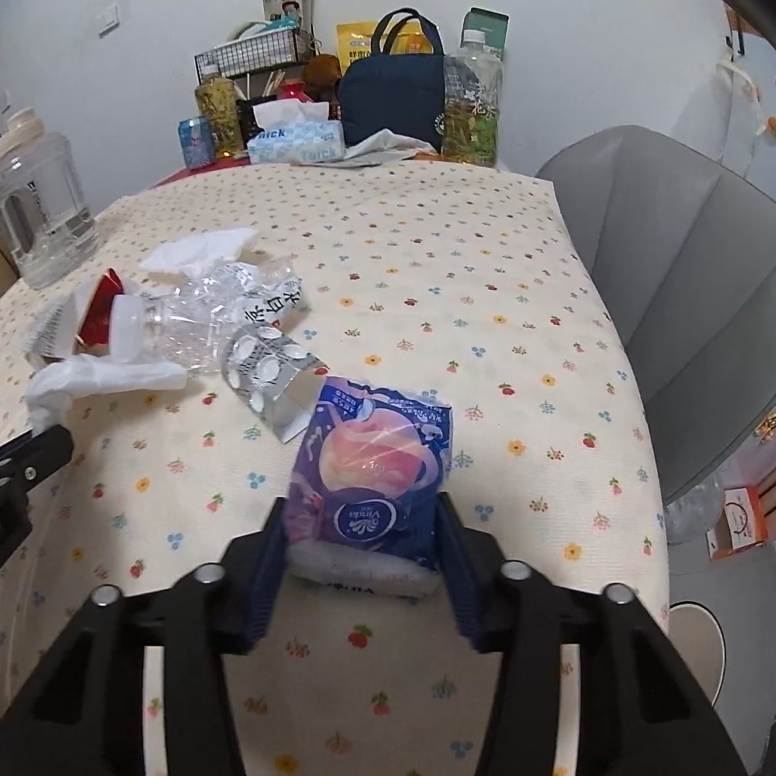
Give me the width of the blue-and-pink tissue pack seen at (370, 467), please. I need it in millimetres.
I'd say 48 millimetres.
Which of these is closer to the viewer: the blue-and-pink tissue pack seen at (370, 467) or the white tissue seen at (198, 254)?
The blue-and-pink tissue pack, it seems.
